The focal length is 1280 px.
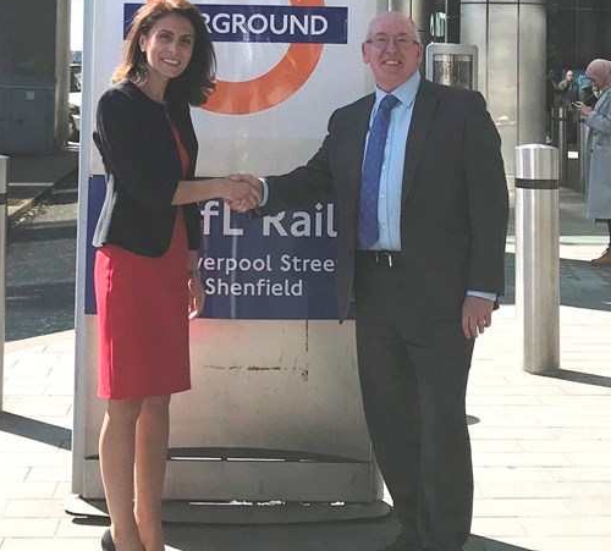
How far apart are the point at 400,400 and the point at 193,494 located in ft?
3.29

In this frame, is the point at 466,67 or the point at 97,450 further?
the point at 466,67

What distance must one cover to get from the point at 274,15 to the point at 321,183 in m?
0.68

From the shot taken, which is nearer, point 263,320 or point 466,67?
point 263,320

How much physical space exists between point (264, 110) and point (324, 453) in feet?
4.28

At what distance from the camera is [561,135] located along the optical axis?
20654mm

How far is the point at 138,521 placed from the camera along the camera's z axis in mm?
4141

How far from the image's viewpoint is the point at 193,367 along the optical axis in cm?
475

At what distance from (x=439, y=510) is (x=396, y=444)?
0.34 meters

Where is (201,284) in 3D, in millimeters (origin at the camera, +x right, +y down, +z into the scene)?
(-373, 31, 4551)

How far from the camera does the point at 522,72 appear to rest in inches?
743

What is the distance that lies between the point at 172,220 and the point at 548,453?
2.46m

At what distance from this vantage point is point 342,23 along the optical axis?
462 cm

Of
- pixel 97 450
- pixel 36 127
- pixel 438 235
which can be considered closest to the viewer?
pixel 438 235

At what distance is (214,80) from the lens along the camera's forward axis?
174 inches

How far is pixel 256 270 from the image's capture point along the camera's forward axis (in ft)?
15.4

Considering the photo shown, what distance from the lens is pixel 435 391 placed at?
4027 millimetres

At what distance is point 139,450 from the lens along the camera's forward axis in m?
4.12

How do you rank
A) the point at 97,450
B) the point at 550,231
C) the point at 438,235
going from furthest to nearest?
the point at 550,231
the point at 97,450
the point at 438,235

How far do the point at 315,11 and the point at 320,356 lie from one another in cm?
127

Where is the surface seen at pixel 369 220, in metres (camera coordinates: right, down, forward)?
(0.21, -0.18, 4.11)

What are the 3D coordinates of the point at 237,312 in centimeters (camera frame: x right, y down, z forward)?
(-25, 14, 473)
